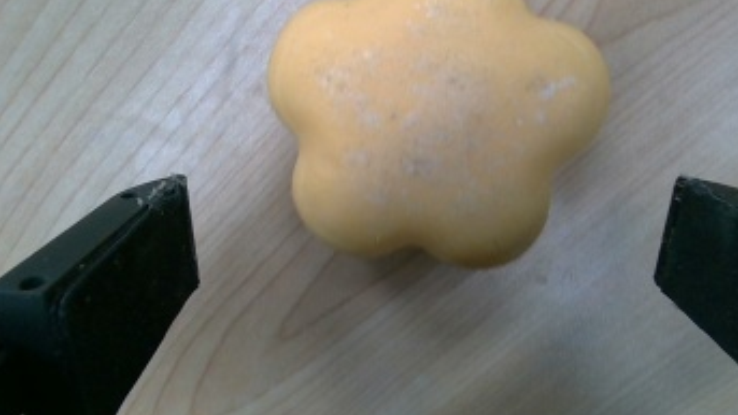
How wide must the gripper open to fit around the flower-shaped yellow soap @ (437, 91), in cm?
5.8 cm

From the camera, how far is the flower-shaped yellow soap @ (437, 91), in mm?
81 mm

